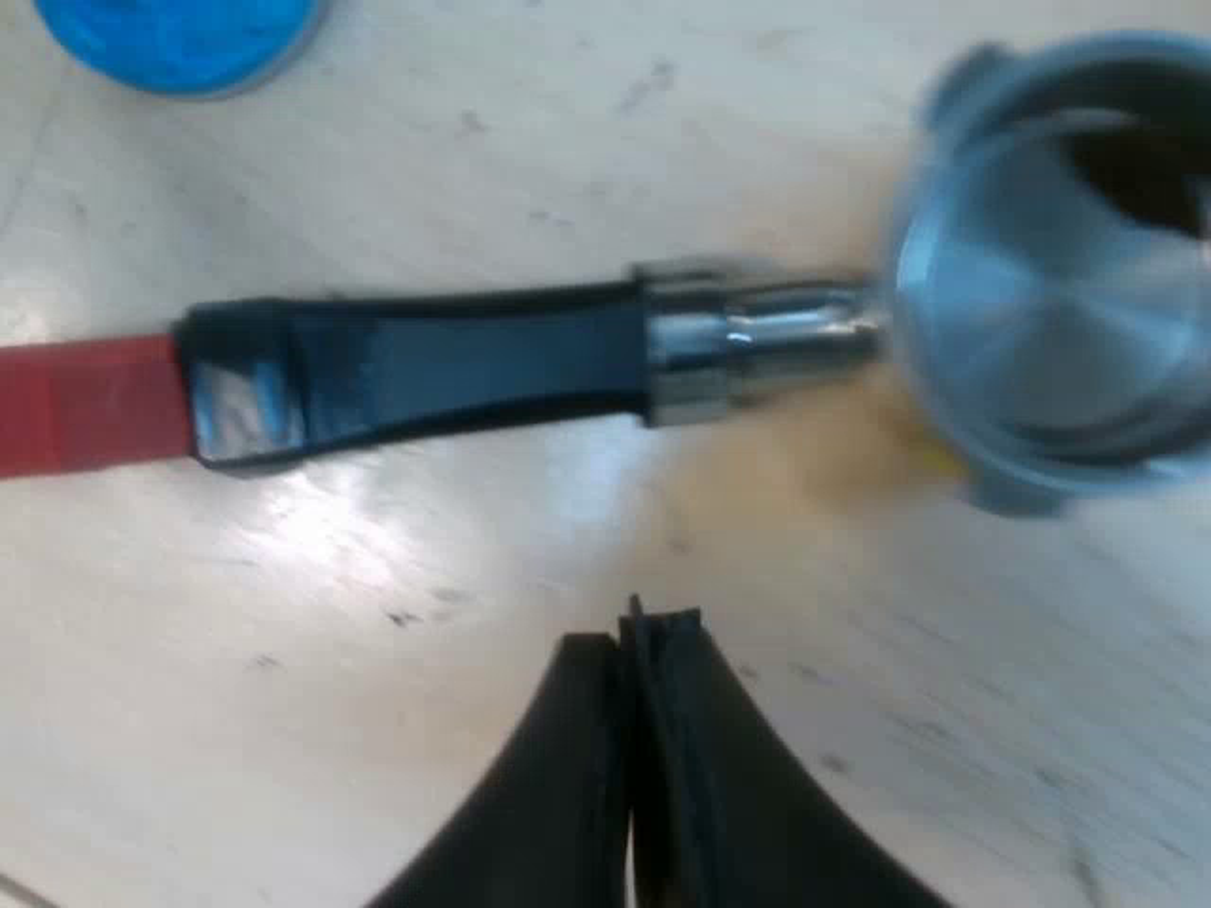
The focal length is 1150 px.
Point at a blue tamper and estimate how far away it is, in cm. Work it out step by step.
Position in the image: (178, 38)
Endpoints: (63, 48), (303, 48)
Span in the image = 303 - 63 = 240 px
Real span: about 3.8 cm
Distance = focal length * real span / span in the image = 1150 * 3.8 / 240 = 18.2 cm
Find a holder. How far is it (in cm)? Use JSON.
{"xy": [472, 360], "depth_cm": 17.5}
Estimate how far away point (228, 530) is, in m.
0.21
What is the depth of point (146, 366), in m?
0.18
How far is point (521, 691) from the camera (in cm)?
20.5
